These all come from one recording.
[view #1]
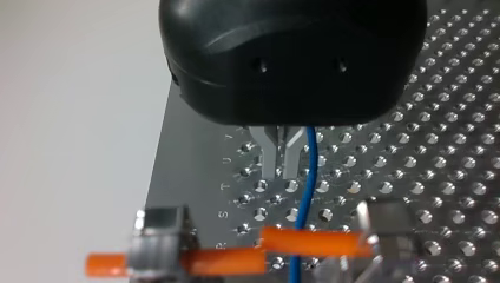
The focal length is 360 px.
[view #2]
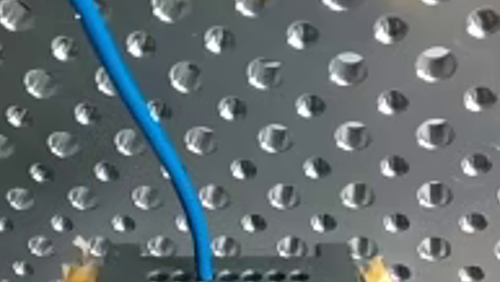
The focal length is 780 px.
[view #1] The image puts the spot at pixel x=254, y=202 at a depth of 22.6 centimetres.
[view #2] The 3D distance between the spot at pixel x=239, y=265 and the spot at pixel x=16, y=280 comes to 15.6 centimetres.
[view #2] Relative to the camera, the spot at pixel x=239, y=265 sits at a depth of 12.2 centimetres.
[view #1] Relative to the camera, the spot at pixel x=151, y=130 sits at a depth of 26.7 centimetres.
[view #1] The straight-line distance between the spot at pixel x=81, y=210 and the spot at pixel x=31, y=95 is 13.3 centimetres.
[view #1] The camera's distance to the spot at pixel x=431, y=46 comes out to 30.9 centimetres.
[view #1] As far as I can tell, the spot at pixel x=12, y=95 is 30.0 centimetres from the camera.
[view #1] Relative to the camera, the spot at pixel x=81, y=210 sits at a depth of 22.8 centimetres.
